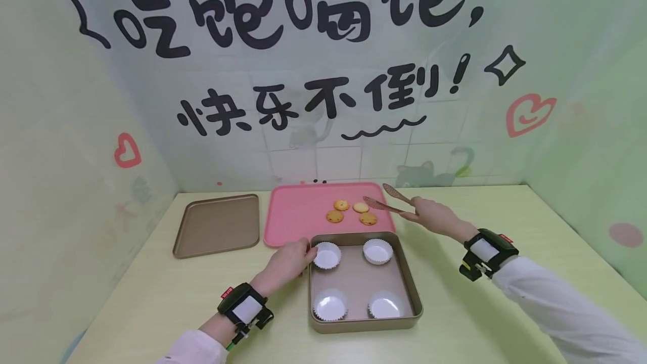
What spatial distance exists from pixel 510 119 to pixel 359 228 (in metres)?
0.46

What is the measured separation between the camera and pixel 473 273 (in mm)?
423

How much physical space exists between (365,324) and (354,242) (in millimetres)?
181

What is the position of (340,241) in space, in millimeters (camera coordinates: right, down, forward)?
(29, 147, 555)

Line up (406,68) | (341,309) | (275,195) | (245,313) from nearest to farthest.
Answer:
(245,313) < (341,309) < (406,68) < (275,195)

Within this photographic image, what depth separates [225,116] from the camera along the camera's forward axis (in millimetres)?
563

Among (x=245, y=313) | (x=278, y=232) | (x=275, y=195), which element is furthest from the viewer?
(x=275, y=195)

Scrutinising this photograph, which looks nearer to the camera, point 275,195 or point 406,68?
point 406,68

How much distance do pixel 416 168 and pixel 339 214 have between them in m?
0.27

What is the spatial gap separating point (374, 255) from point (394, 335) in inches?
5.99

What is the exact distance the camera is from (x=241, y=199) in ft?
2.24

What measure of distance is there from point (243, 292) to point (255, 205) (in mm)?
336

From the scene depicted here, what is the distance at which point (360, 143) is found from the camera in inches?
25.20

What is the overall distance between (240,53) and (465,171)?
2.099ft

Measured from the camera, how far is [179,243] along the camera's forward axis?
22.30 inches

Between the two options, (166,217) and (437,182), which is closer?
(166,217)

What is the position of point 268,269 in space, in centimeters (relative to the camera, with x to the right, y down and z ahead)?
(-9.7, 16.3, 41.6)

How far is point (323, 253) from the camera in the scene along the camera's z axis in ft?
1.71

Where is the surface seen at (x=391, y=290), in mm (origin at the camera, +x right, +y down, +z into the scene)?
(119, 226, 467)

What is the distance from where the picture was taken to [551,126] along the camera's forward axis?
1.990 feet

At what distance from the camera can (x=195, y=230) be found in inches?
23.40

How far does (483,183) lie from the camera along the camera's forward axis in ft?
2.40

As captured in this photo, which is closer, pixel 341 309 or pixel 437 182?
pixel 341 309
